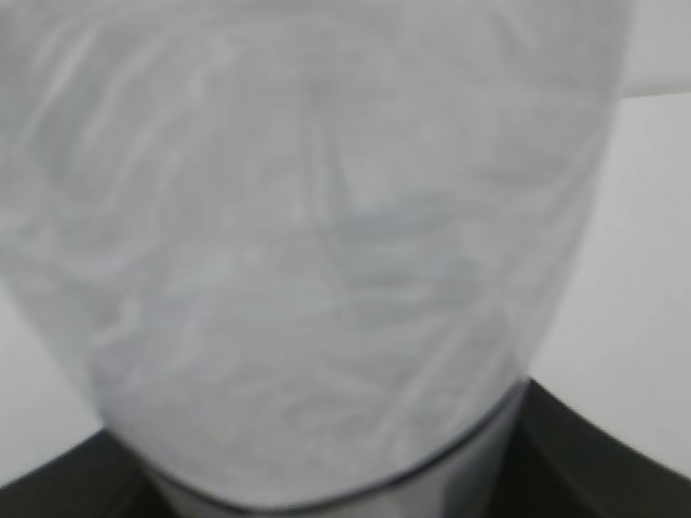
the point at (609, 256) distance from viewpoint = 25.2 centimeters.
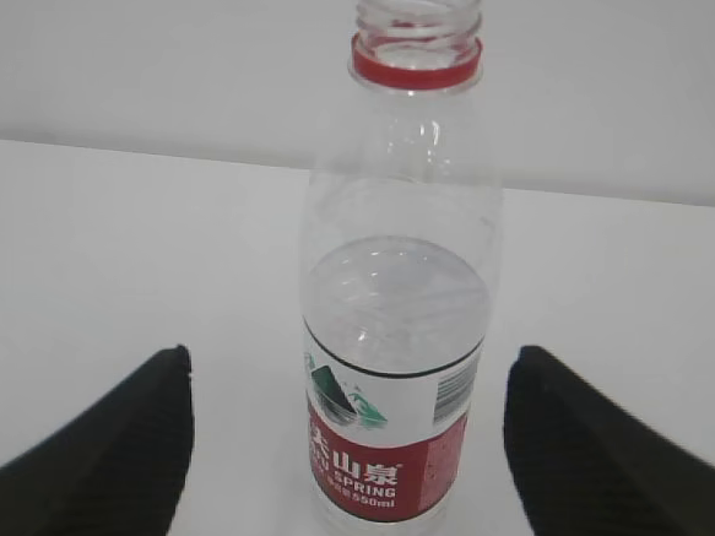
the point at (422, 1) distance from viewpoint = 13.3 centimeters.
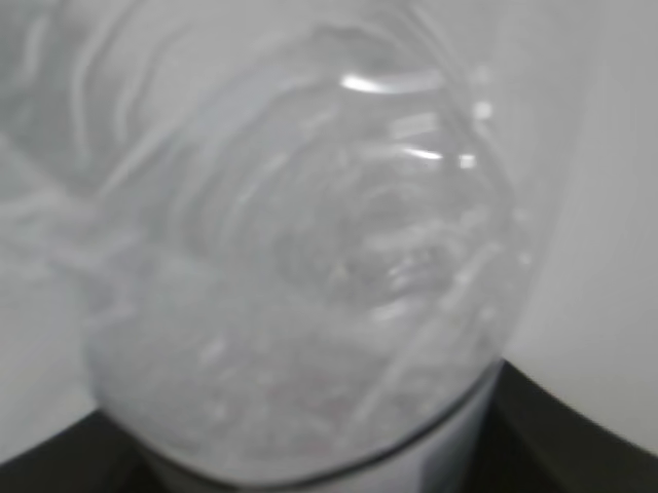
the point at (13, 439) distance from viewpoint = 20.3 centimeters.
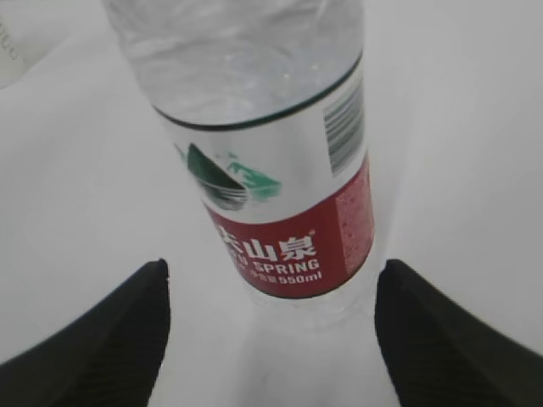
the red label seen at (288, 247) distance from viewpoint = 13.6 centimeters.
